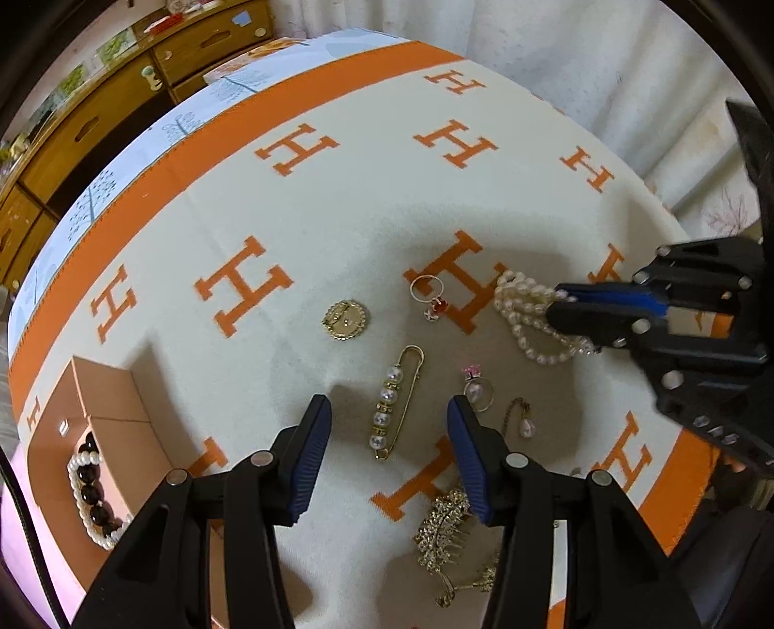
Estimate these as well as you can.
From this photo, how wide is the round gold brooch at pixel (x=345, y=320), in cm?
around 2.1 centimeters
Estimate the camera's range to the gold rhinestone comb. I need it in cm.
around 11.2 centimeters
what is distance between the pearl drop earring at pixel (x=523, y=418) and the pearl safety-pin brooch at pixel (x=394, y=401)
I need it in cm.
around 6.4 centimeters
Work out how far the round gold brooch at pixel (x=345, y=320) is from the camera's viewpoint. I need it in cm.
around 13.8 centimeters
